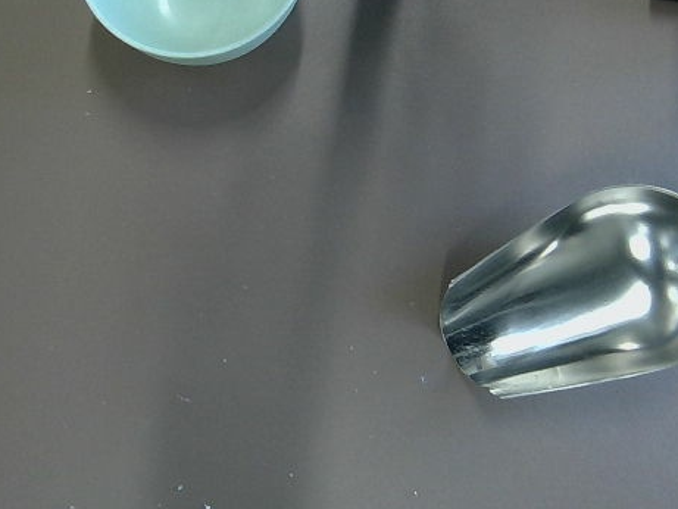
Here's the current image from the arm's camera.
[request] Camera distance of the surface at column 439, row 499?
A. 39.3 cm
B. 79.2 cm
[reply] A
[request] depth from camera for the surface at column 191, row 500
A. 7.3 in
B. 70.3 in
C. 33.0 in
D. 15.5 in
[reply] D
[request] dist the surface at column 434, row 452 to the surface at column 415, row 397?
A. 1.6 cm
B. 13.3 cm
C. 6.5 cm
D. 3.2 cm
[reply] D
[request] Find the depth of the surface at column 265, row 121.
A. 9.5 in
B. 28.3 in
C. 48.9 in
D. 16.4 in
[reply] D
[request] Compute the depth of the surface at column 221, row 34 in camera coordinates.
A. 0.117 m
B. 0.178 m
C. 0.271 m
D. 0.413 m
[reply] D
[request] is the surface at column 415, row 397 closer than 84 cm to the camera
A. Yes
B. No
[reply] A
